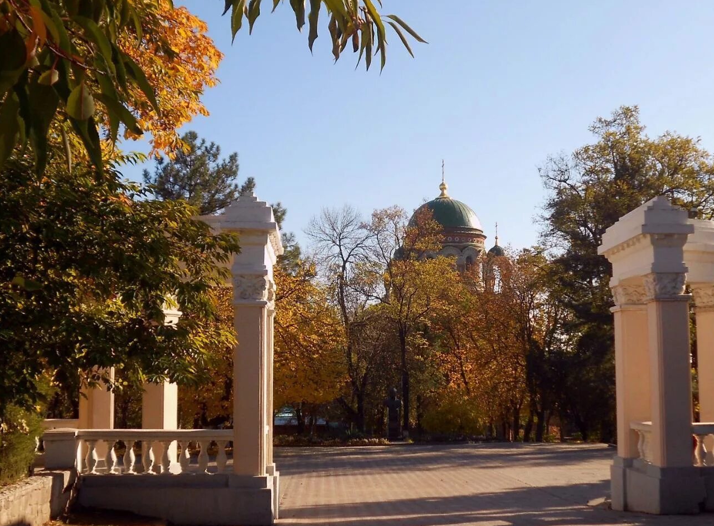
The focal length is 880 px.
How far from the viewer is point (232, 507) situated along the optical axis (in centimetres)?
1319

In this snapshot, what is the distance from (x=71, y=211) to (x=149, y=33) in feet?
12.6

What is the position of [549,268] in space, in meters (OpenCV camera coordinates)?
(8.21, 0.25, 37.42)

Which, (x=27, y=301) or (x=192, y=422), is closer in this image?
(x=27, y=301)

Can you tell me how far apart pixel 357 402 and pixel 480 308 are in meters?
7.92

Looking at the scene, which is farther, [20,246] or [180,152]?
[180,152]

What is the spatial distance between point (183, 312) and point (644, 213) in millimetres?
8179

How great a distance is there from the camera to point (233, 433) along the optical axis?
13.4 m

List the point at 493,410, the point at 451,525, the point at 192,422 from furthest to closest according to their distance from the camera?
the point at 493,410
the point at 192,422
the point at 451,525

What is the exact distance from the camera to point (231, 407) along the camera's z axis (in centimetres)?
3208

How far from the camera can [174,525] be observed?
526 inches

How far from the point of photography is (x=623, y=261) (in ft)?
50.4

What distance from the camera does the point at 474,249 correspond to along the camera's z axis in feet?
221

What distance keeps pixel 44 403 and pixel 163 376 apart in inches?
41.4

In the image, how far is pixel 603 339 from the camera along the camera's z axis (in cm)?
3624

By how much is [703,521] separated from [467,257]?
5481cm

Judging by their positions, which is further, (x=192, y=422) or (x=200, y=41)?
(x=192, y=422)

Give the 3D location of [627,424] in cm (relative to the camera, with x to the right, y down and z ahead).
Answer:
(466, 279, 1500)

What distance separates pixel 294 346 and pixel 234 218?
1994cm

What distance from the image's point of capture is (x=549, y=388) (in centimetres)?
3950

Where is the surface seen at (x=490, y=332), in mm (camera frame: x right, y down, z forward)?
(6233, 3233, 40921)

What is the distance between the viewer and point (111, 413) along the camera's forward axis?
15535 millimetres

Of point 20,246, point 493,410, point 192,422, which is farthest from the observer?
point 493,410
